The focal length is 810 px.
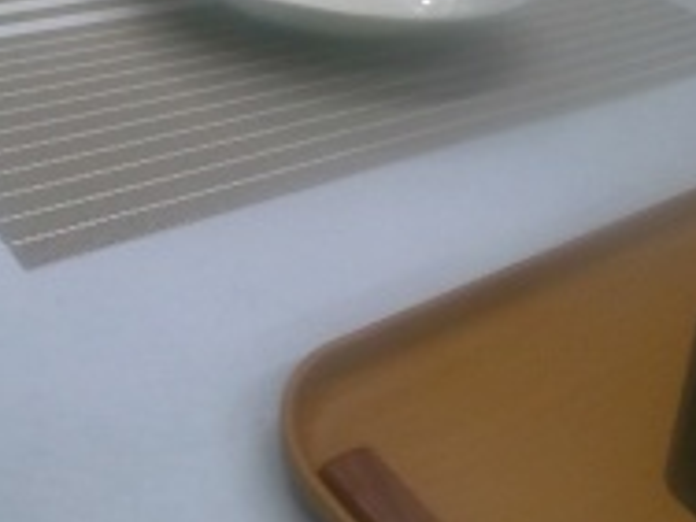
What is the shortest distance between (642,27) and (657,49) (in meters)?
0.030

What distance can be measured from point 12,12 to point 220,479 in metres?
0.271

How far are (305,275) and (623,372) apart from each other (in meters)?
0.097

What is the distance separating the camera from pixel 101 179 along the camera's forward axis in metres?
0.271

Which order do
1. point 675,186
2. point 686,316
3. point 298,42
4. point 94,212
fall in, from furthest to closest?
point 298,42
point 675,186
point 686,316
point 94,212

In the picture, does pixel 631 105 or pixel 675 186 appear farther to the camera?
pixel 631 105

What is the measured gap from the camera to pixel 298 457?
180mm

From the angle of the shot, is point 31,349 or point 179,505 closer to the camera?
point 179,505

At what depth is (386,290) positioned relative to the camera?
26.1 cm

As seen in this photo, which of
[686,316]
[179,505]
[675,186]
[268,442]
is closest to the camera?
[179,505]

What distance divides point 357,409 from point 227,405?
1.33 inches

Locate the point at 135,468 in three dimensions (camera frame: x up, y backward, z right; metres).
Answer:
(-0.049, -0.183, -0.050)

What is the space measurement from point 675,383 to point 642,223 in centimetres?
7.3

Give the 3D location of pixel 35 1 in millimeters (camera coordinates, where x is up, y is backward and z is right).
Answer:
(124, -371, -149)

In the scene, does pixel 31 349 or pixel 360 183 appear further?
pixel 360 183

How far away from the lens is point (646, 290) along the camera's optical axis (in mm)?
288

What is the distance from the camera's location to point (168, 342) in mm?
218

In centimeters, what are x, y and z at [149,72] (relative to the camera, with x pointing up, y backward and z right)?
(8.1, -33.9, -8.5)

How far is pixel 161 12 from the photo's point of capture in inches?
15.29

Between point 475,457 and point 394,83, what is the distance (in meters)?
0.212

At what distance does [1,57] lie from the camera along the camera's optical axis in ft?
1.063

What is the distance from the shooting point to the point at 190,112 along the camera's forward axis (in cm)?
32.1

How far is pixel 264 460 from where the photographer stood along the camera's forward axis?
19.5 centimetres
